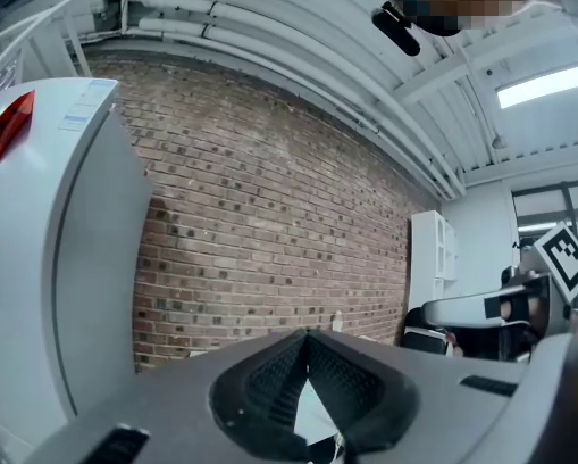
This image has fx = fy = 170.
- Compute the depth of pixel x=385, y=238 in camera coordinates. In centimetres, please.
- around 139.5 cm
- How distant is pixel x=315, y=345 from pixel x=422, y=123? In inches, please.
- around 93.2 in
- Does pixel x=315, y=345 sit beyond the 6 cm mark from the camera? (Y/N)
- Y
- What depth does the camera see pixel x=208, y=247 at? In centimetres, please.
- around 80.1 cm
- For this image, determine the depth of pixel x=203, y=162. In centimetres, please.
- around 84.4 cm
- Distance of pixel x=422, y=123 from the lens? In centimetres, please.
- around 143.6 cm
